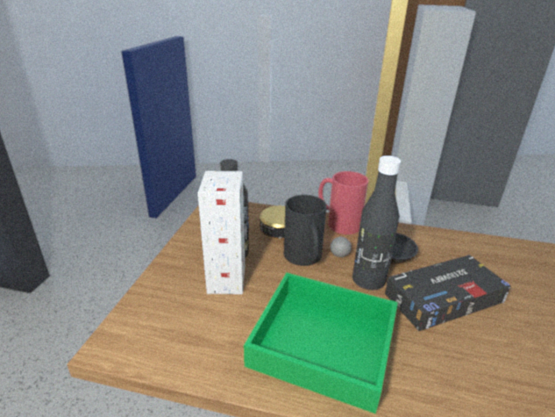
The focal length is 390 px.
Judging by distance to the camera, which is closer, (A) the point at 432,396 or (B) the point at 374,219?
(A) the point at 432,396

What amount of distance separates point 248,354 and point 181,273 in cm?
24.0

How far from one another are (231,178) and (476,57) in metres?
2.108

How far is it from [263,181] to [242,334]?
2.260 meters

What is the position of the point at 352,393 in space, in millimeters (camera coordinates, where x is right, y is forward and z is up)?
(92, 488, -229)

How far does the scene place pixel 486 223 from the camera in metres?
2.396

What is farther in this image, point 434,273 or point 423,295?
point 434,273

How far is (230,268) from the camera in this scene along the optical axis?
0.640 m

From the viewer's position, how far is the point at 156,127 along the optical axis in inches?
86.99

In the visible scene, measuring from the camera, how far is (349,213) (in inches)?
31.73

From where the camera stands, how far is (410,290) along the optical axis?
630 millimetres

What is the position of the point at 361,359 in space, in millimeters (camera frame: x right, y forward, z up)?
(118, 556, -212)

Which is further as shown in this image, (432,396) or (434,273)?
(434,273)

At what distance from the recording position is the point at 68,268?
1949 millimetres

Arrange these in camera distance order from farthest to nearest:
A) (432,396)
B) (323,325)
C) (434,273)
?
1. (434,273)
2. (323,325)
3. (432,396)

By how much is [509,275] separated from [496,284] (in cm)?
10.8

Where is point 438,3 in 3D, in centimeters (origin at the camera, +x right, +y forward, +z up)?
(87.1, 213.0, 110.8)

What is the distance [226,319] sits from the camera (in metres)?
0.618

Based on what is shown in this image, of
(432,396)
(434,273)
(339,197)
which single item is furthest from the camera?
(339,197)

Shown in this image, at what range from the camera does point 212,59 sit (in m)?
2.697

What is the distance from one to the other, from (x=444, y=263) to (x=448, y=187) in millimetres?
2073

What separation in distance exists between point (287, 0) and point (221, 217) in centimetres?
240.7

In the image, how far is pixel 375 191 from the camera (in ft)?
2.019
